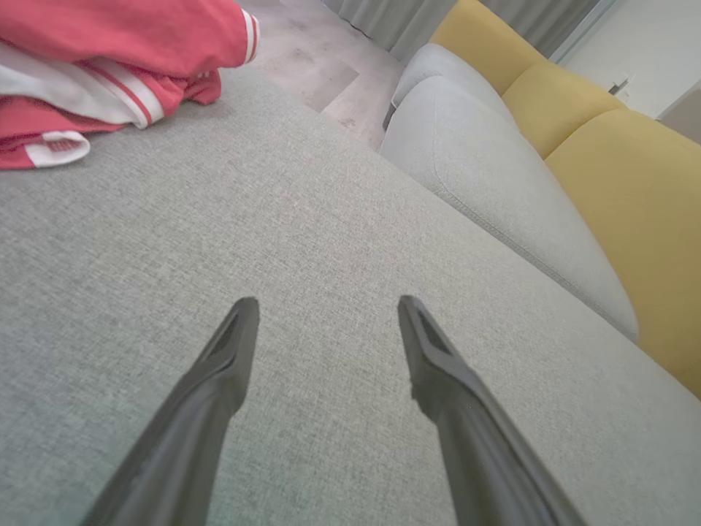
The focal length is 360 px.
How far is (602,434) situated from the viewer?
25.5cm

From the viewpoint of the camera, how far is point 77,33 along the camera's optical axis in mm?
157

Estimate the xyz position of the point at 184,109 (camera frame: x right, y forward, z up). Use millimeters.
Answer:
(-112, 236, 104)

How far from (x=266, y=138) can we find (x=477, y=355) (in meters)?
0.21

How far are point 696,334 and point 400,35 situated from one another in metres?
3.30

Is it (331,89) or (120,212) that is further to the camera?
(331,89)

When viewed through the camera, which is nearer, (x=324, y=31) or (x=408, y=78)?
(x=408, y=78)

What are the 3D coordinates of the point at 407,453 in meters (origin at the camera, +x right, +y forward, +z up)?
(0.026, 0.161, -0.087)

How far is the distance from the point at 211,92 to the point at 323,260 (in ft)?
0.50

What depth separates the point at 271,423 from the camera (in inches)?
5.40

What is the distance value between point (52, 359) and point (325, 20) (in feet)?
10.27

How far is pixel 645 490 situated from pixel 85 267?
1.197 feet

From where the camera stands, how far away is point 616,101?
150.1 cm

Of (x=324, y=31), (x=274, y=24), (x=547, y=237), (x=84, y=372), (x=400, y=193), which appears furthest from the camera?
(x=324, y=31)

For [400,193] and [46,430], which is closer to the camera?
[46,430]

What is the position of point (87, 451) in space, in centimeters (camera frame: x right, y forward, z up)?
(-8.3, 10.2, -6.0)

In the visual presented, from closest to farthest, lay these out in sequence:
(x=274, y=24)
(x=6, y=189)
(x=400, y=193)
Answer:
1. (x=6, y=189)
2. (x=400, y=193)
3. (x=274, y=24)

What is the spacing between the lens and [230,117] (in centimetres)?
26.2

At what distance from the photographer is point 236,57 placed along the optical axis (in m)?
0.24

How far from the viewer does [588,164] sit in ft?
4.20

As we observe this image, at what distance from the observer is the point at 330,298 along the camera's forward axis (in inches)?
7.60

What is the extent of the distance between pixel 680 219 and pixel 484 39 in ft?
6.80

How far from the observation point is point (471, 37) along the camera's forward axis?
242.6 cm
